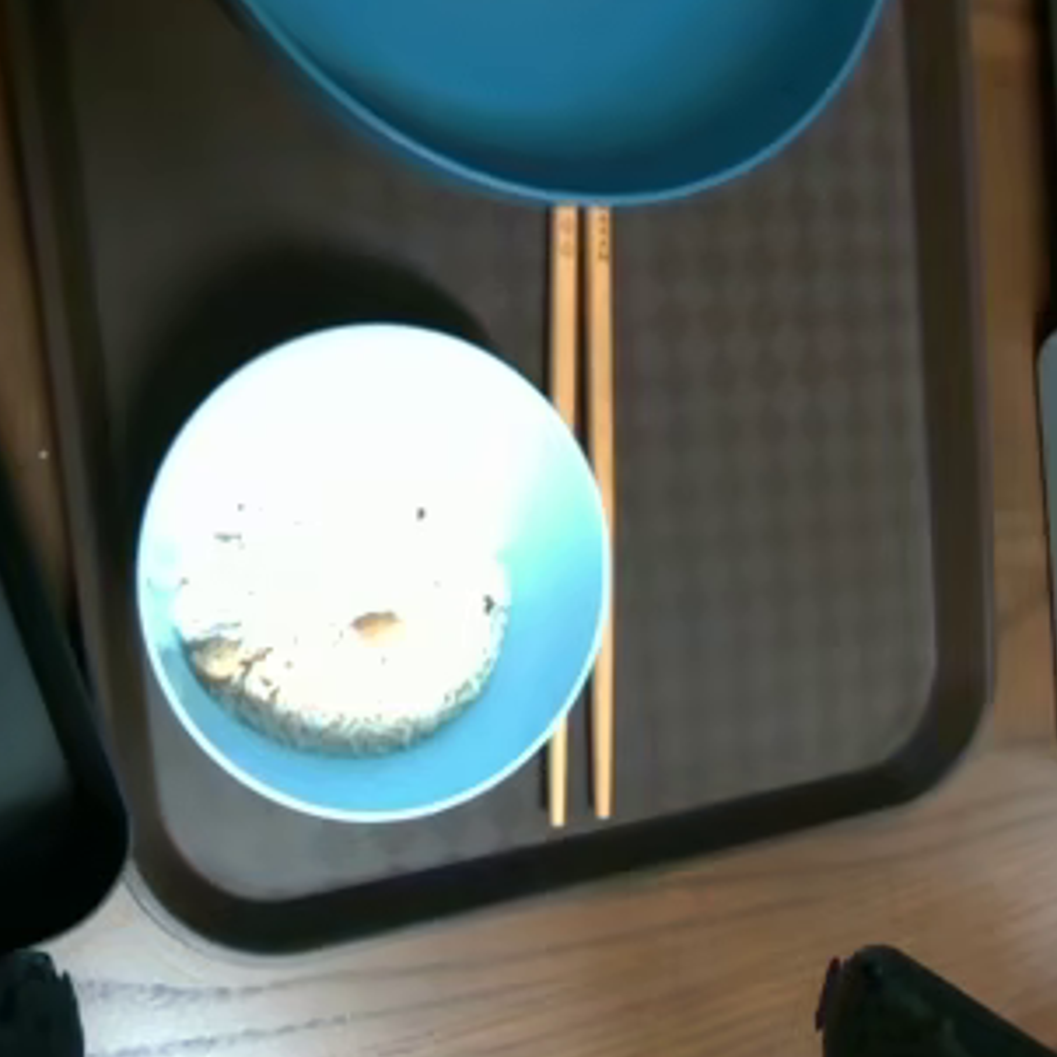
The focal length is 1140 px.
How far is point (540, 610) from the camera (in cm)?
31.3
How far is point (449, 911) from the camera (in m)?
0.334
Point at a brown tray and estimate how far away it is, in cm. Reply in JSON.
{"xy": [236, 225], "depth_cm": 30.4}
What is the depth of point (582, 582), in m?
0.303
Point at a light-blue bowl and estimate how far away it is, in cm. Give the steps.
Location: (376, 411)
Edge pixels: (372, 327), (372, 820)
Apparent size = 820 − 327 = 493 px
Actual size ≈ 12.3 cm
Distance from the camera = focal length × actual size ÷ apparent size = 1140 × 12.3 ÷ 493 = 28.4 cm
